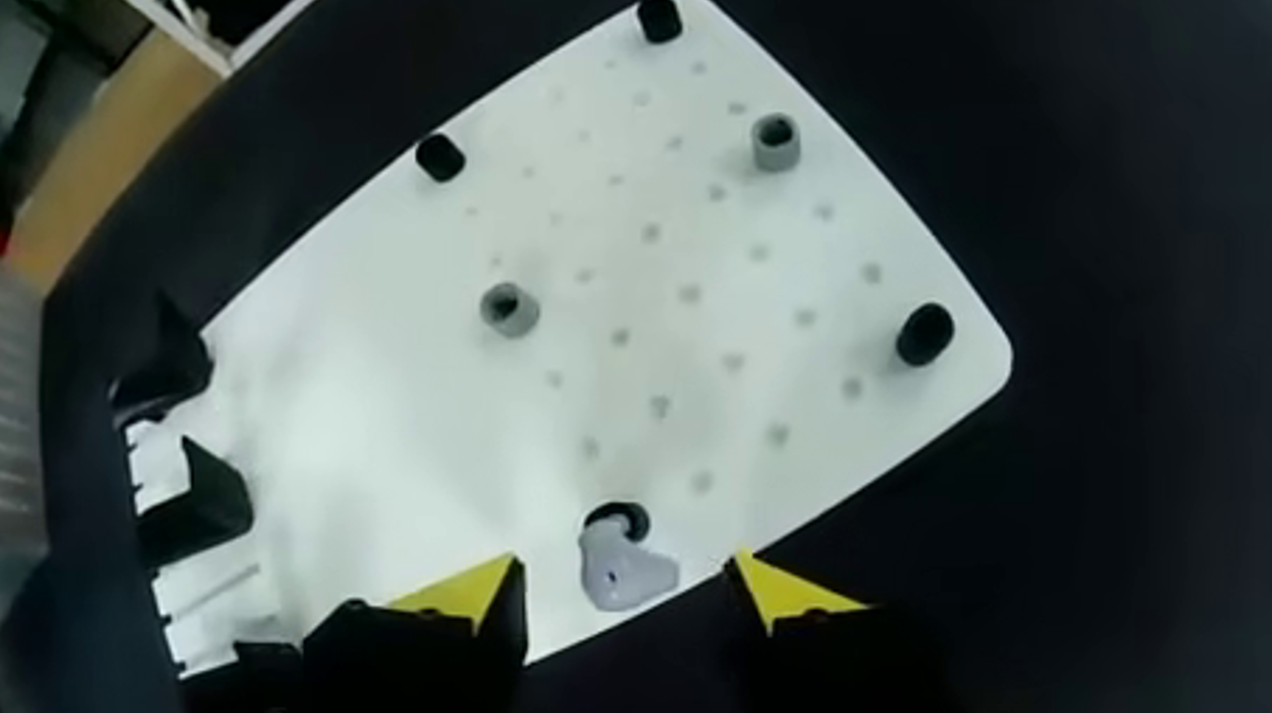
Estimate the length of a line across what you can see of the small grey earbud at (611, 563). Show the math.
Actual size: about 1.3 cm
Endpoints: (581, 582), (644, 544)
Size in pixels = sqrt((644 - 581)^2 + (582 - 544)^2) = 74 px
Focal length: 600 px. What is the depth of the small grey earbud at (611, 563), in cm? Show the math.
Distance = focal length * actual size / size in pixels = 600 * 1.3 / 74 = 10.5 cm
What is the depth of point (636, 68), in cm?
16.8
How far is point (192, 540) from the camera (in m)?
0.14
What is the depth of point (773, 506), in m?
0.13
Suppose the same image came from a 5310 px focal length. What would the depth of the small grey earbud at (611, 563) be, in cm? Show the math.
Distance = focal length * actual size / size in pixels = 5310 * 1.3 / 74 = 93.3 cm
